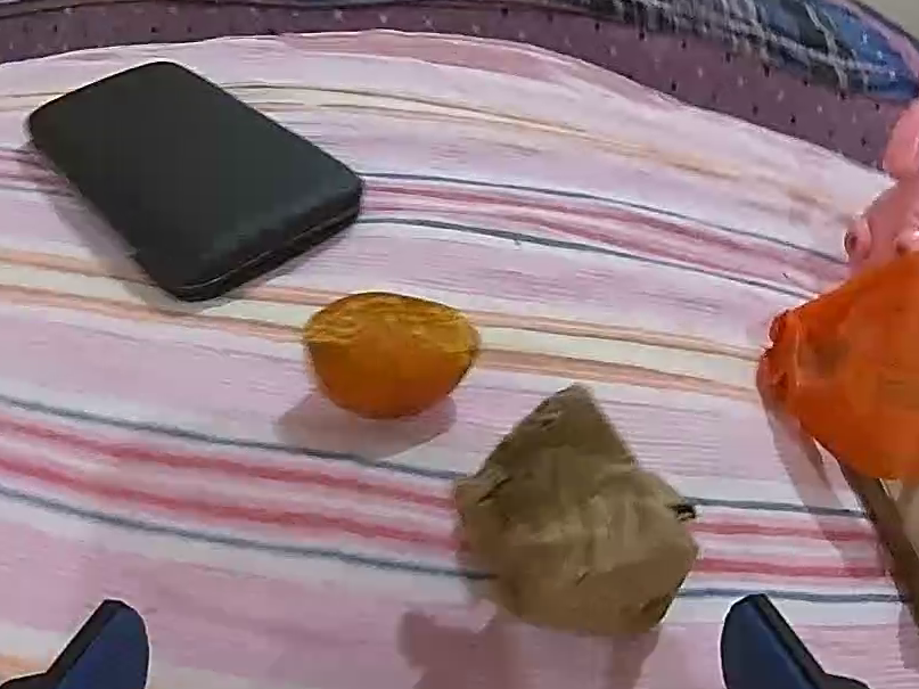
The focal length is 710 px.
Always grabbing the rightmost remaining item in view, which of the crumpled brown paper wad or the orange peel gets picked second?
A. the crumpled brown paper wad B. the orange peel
B.
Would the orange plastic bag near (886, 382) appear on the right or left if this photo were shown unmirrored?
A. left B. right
B.
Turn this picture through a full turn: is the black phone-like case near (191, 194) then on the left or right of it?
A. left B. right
A.
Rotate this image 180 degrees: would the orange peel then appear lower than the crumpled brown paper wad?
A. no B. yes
B.
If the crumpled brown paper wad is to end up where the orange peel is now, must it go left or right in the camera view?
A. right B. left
B.
